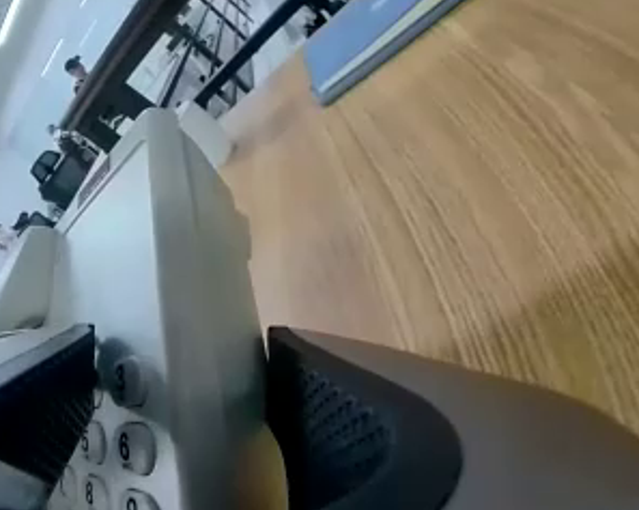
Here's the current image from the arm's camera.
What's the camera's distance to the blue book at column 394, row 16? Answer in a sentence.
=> The estimated depth of the blue book at column 394, row 16 from the camera is 0.281 meters.
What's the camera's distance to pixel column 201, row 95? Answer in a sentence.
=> The estimated depth of pixel column 201, row 95 from the camera is 0.634 meters.
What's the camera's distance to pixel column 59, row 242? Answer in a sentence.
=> The estimated depth of pixel column 59, row 242 from the camera is 0.120 meters.
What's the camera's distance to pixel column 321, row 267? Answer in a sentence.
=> The estimated depth of pixel column 321, row 267 from the camera is 0.245 meters.
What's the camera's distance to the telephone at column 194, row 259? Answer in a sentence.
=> The estimated depth of the telephone at column 194, row 259 from the camera is 0.086 meters.
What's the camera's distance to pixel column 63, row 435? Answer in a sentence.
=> The estimated depth of pixel column 63, row 435 from the camera is 0.068 meters.
